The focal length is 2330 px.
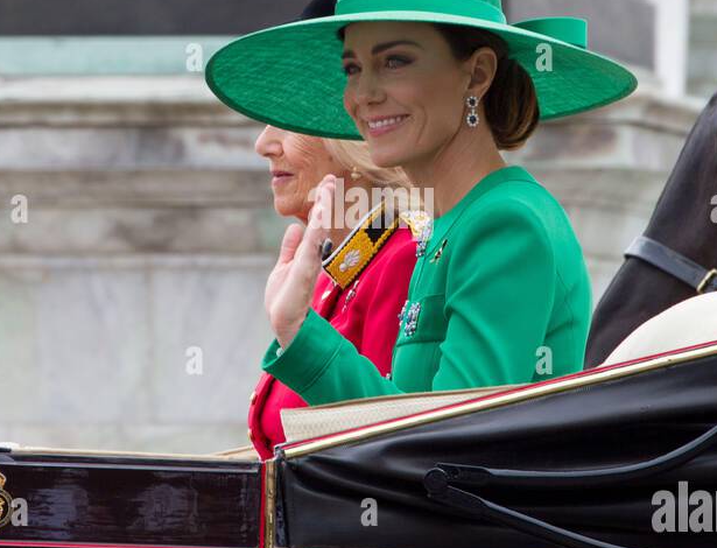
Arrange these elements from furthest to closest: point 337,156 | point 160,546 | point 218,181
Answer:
point 218,181 > point 337,156 > point 160,546

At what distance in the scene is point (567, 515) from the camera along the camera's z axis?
301 centimetres

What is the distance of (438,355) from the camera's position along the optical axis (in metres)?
3.40

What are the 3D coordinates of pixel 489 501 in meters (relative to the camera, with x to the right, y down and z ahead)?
(0.17, 0.29, 2.98)

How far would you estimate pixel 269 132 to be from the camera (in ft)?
13.9

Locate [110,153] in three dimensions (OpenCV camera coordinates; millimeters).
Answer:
(-646, -314, 6065)

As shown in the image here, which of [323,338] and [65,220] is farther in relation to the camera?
[65,220]

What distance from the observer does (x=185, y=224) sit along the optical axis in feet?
20.4

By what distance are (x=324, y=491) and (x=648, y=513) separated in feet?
1.39

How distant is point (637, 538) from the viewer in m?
3.04

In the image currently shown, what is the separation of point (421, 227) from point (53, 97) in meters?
2.62

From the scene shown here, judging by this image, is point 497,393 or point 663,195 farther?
point 663,195

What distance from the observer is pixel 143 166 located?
6.05m

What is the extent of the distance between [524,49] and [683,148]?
0.81 metres

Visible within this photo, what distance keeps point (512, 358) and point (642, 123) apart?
3073mm

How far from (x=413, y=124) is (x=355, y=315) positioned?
445 millimetres

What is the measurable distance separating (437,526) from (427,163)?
711 millimetres

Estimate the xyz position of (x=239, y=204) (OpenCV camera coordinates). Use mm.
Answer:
(-315, -184, 6165)

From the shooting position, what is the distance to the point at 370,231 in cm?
388

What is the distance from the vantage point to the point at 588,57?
11.9 feet

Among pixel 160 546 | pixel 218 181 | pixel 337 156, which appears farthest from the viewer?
pixel 218 181

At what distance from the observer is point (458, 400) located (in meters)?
3.08

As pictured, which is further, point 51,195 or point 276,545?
point 51,195
